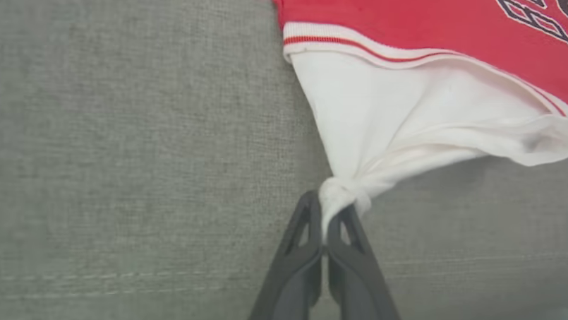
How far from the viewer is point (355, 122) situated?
0.146 meters

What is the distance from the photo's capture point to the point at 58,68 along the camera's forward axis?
14.8 cm

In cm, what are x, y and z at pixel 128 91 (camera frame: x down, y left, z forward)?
(-2.7, 6.2, 15.1)

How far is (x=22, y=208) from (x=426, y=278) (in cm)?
17.1

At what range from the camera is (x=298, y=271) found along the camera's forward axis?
0.075 m

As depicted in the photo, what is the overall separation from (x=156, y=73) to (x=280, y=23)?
62 mm

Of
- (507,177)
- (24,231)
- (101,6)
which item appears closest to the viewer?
(24,231)

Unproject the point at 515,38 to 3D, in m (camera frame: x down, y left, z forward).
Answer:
(-0.078, -0.146, 0.201)

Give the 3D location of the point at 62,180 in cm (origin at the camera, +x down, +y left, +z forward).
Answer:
(0.8, 8.0, 13.8)

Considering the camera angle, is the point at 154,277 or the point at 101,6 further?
the point at 101,6

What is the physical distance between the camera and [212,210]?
0.145 m

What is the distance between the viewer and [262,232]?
0.148 metres

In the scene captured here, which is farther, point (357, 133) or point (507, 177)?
point (507, 177)

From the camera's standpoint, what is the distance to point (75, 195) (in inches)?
5.41

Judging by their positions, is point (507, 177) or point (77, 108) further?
point (507, 177)

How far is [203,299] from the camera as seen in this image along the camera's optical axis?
14.2 cm

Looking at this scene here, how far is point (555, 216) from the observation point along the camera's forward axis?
0.189m

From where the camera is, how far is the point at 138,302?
0.137m

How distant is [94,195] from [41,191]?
1.7cm

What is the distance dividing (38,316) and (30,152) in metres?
0.058

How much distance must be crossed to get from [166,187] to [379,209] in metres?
0.094

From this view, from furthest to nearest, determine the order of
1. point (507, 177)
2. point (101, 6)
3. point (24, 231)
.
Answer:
point (507, 177) → point (101, 6) → point (24, 231)

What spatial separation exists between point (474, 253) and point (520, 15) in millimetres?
164
